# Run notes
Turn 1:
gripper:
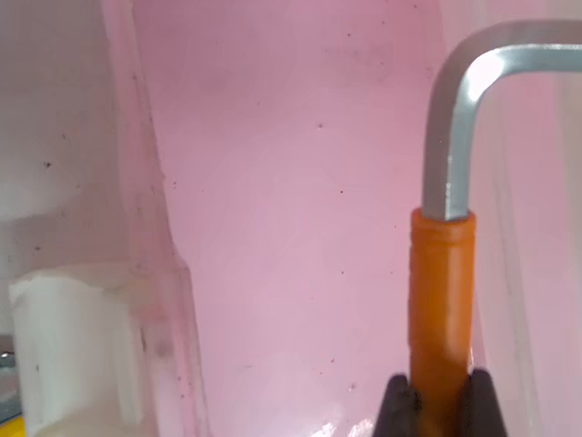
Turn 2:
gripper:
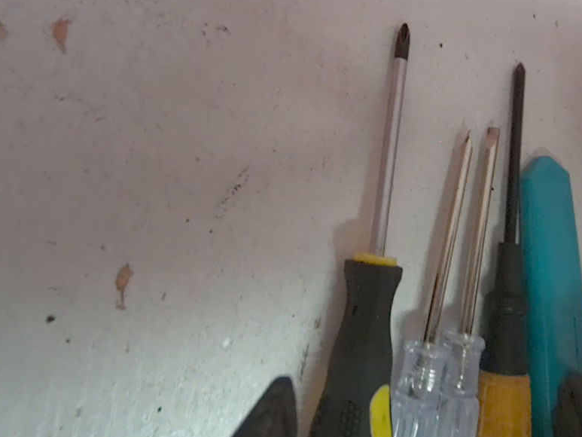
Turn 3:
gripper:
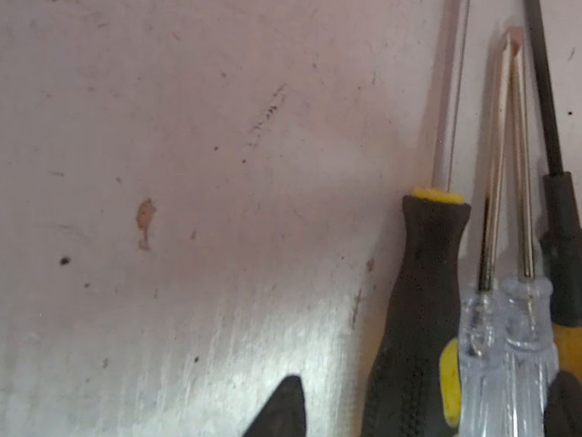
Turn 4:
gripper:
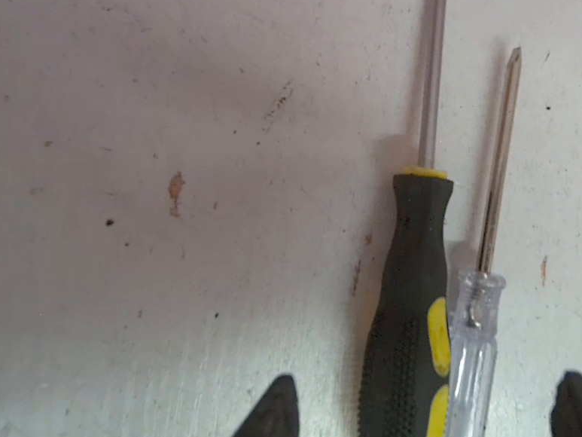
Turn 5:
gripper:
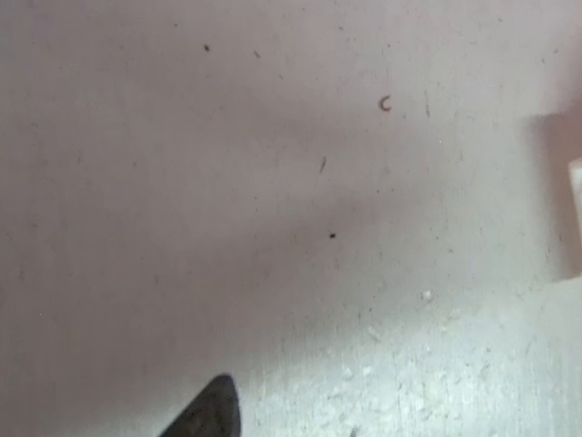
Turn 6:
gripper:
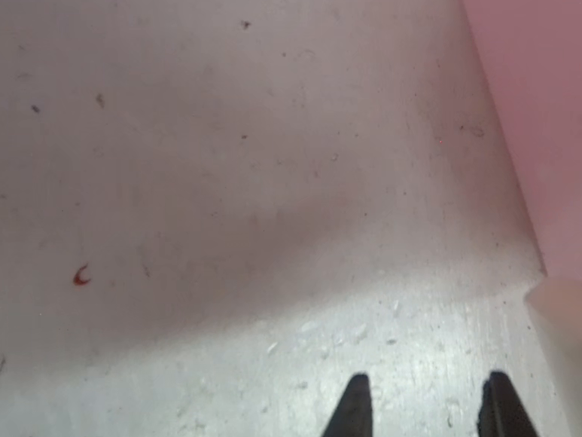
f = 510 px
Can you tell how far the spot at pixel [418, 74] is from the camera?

Roughly 0.128 m.

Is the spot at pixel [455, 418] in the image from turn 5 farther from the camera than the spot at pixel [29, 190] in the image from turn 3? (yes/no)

Yes.

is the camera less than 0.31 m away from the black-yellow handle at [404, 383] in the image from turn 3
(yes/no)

Yes.

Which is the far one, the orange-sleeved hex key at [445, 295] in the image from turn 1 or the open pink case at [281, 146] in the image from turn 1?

The open pink case.

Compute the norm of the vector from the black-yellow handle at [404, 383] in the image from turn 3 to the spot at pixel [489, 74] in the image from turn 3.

Roughly 0.082 m.

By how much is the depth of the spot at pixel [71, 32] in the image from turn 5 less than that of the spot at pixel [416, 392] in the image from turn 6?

0.022 m.

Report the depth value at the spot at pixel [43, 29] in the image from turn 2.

Roughly 0.145 m.

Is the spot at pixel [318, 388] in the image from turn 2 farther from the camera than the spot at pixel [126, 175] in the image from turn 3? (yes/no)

Yes.

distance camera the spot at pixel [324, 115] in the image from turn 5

Roughly 0.137 m.

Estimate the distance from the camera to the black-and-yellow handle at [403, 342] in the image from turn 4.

Roughly 0.142 m.

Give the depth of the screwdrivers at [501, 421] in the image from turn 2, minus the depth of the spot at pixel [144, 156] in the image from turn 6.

0.043 m.

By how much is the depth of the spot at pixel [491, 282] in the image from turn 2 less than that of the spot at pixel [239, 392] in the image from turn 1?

0.037 m.

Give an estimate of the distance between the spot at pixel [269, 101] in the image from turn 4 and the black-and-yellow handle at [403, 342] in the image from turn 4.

Roughly 0.074 m.

